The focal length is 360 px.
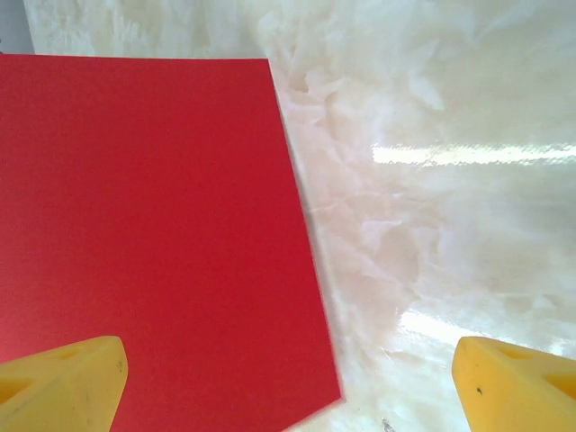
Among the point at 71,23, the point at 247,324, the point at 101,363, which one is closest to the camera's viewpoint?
the point at 101,363

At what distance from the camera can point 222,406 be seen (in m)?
0.162

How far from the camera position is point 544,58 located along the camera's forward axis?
110mm

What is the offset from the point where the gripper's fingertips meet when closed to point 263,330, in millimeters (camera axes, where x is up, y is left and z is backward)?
(-20, 13, -83)

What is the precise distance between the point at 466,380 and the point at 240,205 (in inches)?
4.81

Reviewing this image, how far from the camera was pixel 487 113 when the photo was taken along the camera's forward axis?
124 mm

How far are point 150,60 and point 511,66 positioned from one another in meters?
0.146

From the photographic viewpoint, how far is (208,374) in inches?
6.31

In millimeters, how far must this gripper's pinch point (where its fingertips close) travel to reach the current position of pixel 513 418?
50

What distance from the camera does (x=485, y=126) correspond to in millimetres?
125

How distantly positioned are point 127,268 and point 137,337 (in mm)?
29

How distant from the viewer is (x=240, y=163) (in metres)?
0.179

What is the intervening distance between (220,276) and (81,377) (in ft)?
0.307

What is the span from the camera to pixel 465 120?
0.129 m

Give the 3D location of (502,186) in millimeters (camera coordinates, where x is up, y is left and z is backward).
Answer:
(12, -76, -125)

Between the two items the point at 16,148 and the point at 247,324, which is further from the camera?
the point at 247,324

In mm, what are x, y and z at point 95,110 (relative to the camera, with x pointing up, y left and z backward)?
(46, 81, -148)

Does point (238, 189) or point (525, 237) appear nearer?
point (525, 237)

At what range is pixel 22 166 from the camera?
0.133 meters

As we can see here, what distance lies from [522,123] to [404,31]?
2.25 inches

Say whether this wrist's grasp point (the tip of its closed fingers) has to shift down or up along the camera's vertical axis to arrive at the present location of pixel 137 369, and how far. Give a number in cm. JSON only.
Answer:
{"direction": "down", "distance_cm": 2.7}

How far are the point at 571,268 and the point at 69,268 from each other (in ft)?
0.590

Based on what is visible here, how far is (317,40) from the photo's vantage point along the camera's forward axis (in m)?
0.168

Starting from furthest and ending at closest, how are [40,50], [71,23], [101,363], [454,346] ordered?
[40,50] → [71,23] → [454,346] → [101,363]

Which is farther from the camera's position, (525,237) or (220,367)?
(220,367)

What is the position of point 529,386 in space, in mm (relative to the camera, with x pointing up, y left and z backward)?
(-31, -45, -65)

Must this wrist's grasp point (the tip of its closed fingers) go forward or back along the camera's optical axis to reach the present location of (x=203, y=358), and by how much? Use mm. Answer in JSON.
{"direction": "forward", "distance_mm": 67}
